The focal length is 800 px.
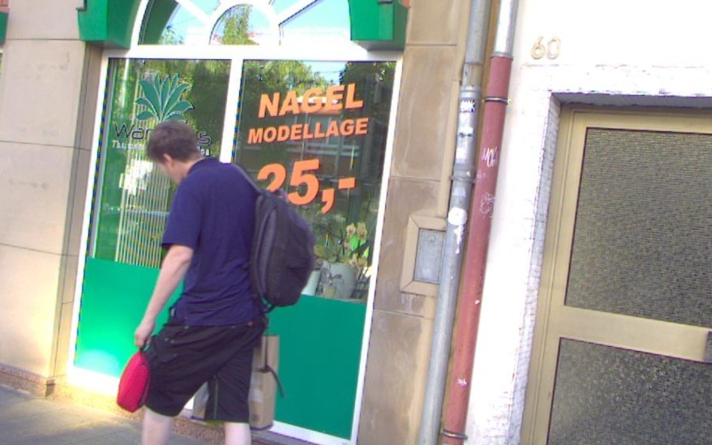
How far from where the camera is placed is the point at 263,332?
139 inches

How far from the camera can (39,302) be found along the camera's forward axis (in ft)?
18.3

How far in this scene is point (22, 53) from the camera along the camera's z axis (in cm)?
578

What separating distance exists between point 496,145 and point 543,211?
0.45 metres

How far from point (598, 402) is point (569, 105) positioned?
156 centimetres

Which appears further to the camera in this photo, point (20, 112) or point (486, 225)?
point (20, 112)

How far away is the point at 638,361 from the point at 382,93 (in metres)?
7.18

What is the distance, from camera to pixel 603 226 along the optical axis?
170 inches

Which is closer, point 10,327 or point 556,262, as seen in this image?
point 556,262

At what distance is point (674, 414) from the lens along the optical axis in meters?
4.10

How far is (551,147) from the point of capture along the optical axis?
4.34 m

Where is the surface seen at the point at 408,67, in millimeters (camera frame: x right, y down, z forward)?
(293, -835, 4526)

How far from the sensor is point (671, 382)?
4.13 m

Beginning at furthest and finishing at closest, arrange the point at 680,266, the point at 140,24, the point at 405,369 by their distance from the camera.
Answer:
the point at 140,24, the point at 405,369, the point at 680,266

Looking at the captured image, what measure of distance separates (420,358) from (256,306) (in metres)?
1.23

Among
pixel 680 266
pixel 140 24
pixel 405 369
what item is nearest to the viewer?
pixel 680 266

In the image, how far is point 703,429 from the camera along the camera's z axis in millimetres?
4037

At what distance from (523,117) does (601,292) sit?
99 cm

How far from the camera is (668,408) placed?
412 cm

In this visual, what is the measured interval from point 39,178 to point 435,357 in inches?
124

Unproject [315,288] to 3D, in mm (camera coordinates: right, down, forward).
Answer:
(-185, 288, 3607)

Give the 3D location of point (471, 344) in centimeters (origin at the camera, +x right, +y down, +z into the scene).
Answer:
(61, 62, 420)

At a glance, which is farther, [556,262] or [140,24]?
[140,24]
